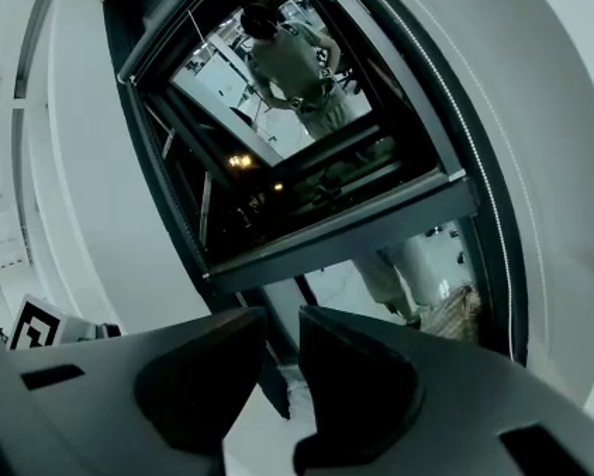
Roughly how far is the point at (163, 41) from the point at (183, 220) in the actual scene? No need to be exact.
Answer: ~23 inches
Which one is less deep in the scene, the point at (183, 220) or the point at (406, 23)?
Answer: The point at (406, 23)
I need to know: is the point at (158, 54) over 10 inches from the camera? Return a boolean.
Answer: True
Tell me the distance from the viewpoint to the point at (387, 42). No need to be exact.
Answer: ~11 inches
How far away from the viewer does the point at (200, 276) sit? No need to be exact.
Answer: ~25 inches
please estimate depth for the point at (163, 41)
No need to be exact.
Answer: ~17 inches
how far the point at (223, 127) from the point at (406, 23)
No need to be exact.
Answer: ~36 inches
